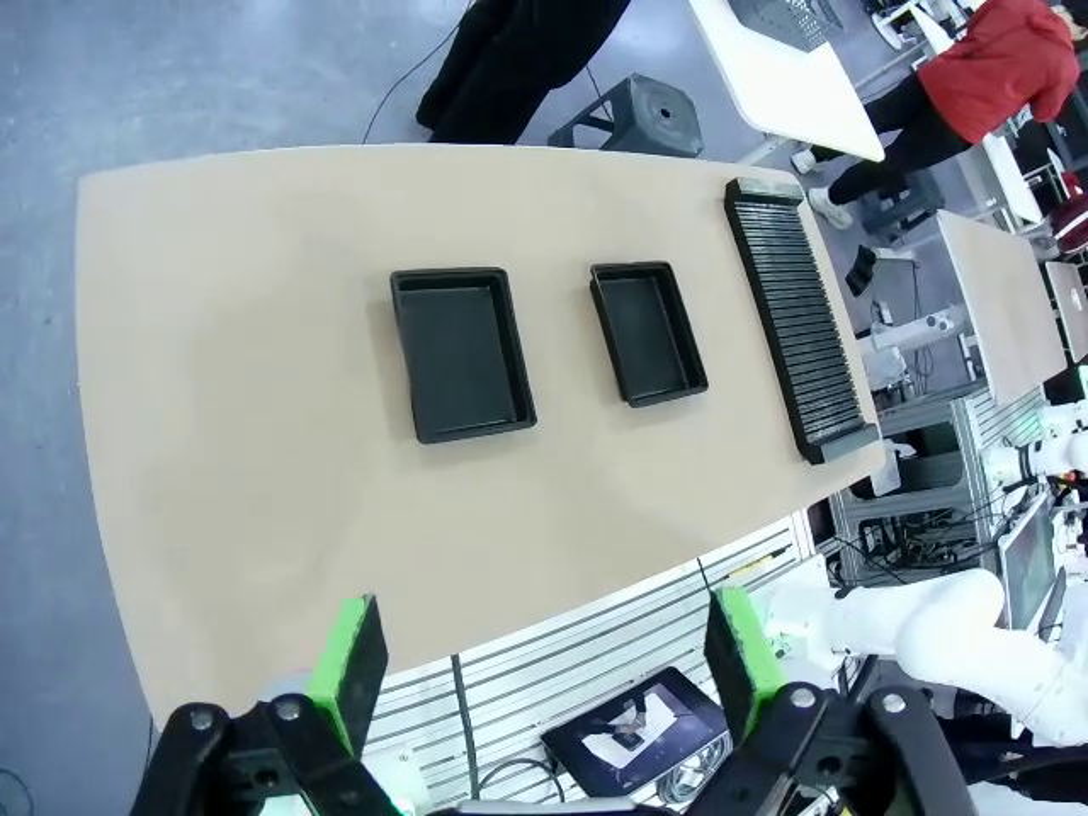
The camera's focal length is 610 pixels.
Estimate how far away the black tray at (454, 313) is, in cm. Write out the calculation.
Real size ≈ 12.9 cm
Opposite edges: (406, 360), (519, 340)
Size in the image = √((519 - 406)² + (360 - 340)²) = 115 px
Distance = focal length × real size / size in the image = 610 × 12.9 / 115 = 68.4 cm
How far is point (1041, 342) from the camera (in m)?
1.762
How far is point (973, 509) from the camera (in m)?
1.609
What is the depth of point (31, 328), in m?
1.101
